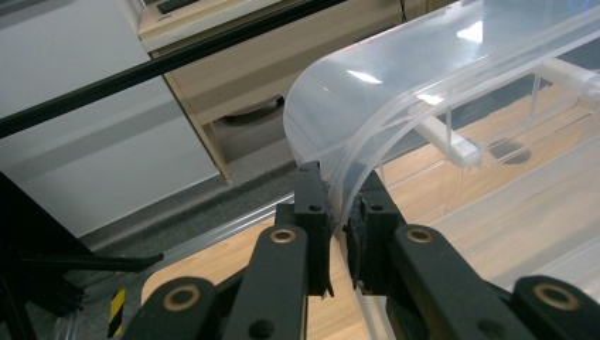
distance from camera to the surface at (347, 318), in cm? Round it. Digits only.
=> 33
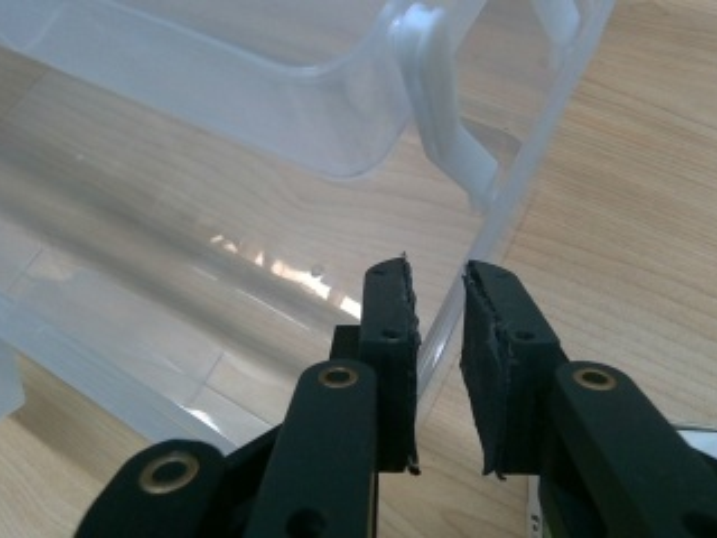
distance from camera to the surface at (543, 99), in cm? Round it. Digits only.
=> 25
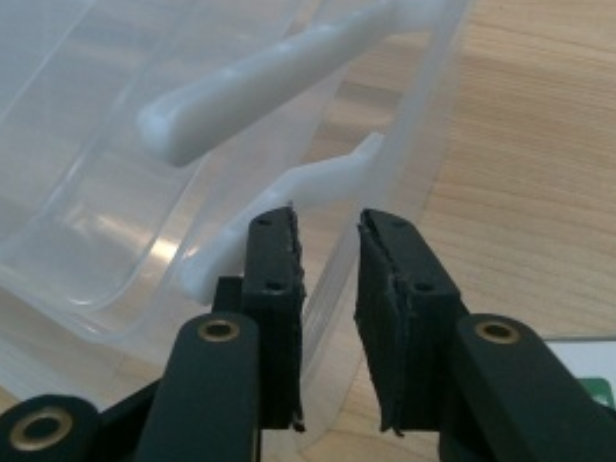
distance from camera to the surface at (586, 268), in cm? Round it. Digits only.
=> 20
